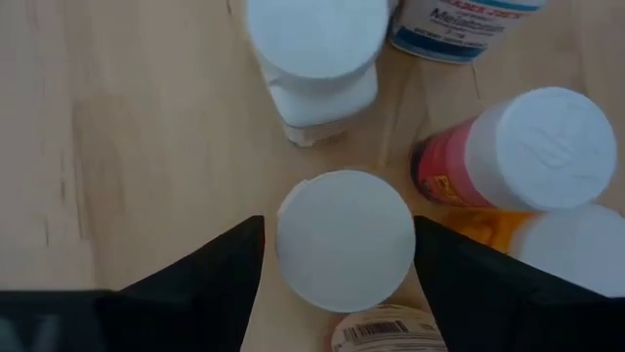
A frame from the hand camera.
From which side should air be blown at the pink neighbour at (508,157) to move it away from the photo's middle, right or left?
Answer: left
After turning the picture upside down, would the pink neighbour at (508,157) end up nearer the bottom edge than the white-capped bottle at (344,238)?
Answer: yes
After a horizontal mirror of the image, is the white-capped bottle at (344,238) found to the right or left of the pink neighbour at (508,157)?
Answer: right
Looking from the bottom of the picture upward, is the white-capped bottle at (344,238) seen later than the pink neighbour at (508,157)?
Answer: no
